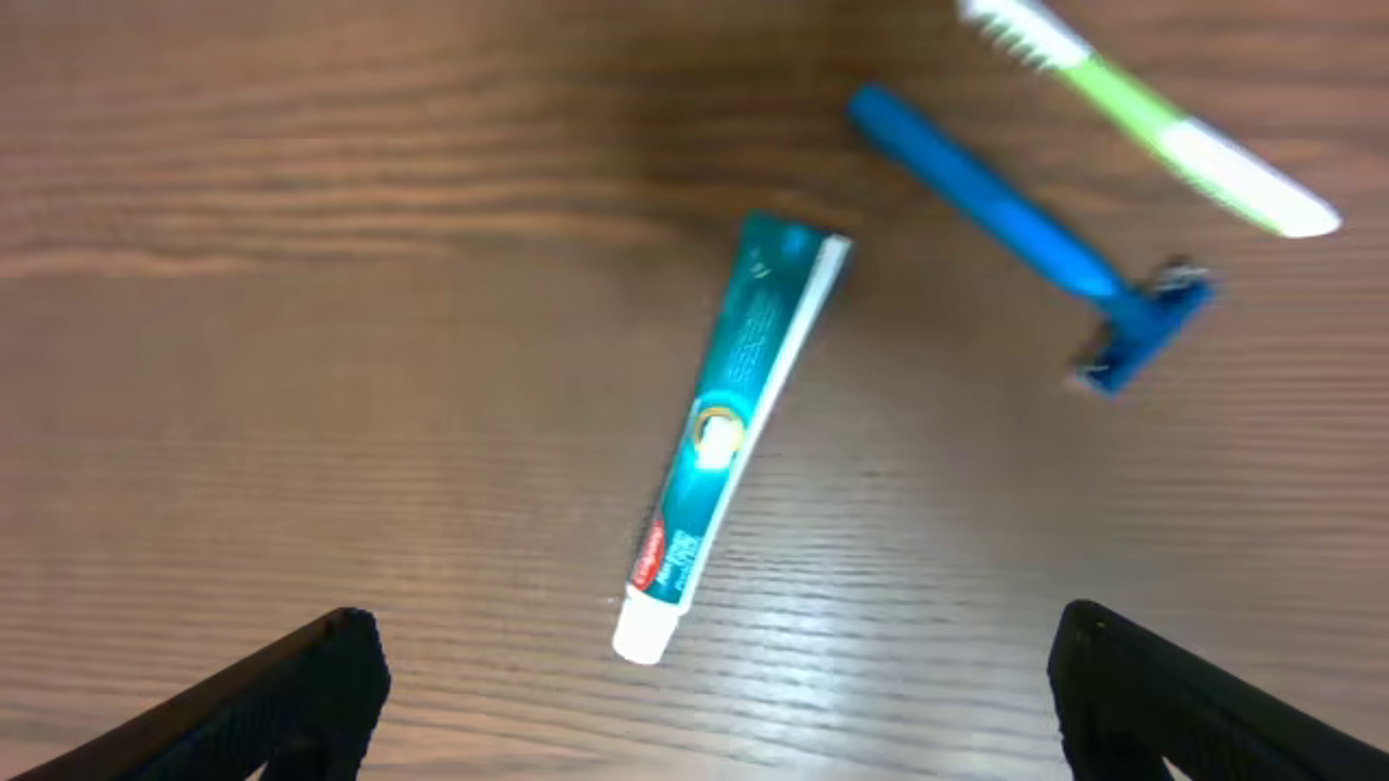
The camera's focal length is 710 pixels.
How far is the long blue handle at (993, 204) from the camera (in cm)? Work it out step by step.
Physical size ≈ 9.6 cm
Edges: (855, 96), (1125, 308)
Size in pixels = sqrt((1125 - 855)^2 + (308 - 96)^2) = 343 px
Depth = focal length * physical size / size in pixels = 710 * 9.6 / 343 = 19.9 cm
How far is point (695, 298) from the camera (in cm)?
22.9
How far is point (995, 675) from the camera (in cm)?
22.2
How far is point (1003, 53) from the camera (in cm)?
20.6
